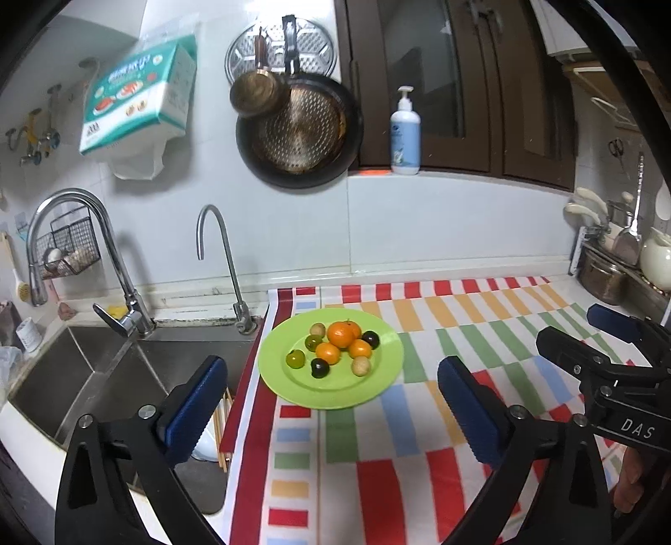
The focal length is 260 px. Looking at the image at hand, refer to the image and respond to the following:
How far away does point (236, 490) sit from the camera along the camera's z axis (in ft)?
0.666

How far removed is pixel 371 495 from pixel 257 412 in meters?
0.183

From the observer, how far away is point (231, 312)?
533 mm

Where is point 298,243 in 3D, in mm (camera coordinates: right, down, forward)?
(-69, -86, 523)

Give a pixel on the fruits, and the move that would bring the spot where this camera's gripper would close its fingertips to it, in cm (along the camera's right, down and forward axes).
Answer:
[338,341], offset (0.9, 4.8, 23.9)

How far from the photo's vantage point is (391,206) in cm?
49.4

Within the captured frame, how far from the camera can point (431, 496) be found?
7.36 inches

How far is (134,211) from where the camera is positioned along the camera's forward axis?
45.5 cm

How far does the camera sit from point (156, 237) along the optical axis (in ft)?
1.610

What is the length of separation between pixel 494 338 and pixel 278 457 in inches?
15.64

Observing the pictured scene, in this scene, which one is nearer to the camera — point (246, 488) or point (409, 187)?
point (246, 488)

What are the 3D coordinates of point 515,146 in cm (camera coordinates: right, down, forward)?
(48.2, -36.4, 47.9)

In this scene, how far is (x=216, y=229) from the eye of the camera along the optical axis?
0.497 meters

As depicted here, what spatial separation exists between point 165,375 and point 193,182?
0.384m

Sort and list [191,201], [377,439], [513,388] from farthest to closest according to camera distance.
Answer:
[191,201] > [513,388] > [377,439]

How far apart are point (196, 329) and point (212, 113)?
453mm

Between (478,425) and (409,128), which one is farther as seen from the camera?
(409,128)

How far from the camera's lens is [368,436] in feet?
0.881

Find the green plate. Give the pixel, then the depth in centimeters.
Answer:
(378, 385), 32.0 centimeters
